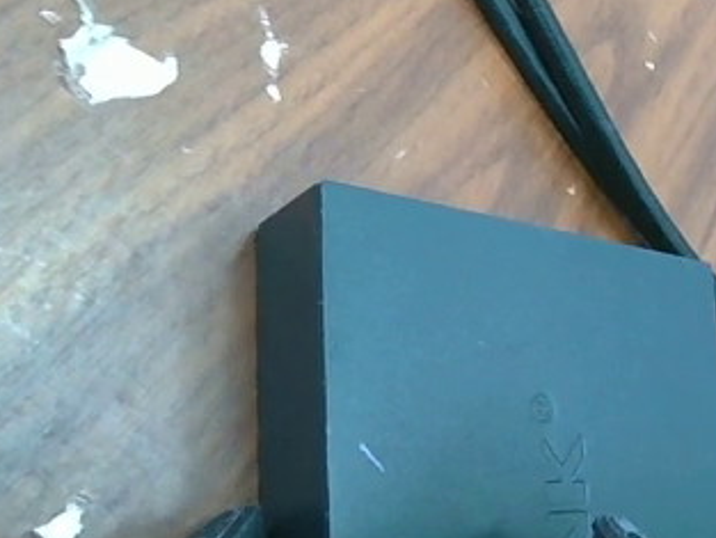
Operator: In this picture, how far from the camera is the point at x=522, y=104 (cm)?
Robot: 21.4 centimetres
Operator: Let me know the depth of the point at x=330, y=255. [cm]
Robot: 14.5 centimetres
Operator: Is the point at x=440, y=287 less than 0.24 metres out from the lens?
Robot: yes
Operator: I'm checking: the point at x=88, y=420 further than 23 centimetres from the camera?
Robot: no
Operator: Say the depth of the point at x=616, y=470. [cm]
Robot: 16.3 centimetres
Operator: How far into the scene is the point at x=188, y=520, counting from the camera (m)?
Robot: 0.149 metres
